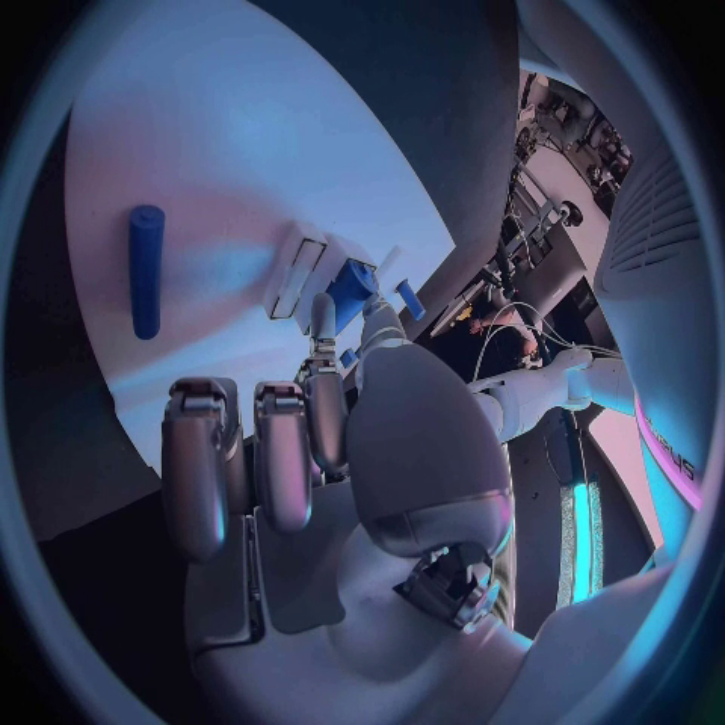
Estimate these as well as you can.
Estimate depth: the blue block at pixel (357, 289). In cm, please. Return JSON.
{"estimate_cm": 12.8}
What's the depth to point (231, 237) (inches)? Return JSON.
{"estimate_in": 3.2}
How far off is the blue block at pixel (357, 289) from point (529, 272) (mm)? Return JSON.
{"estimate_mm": 1576}
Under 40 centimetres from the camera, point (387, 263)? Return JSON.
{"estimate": true}
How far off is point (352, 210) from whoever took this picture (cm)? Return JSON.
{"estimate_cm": 12.0}
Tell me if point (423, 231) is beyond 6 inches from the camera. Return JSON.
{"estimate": true}
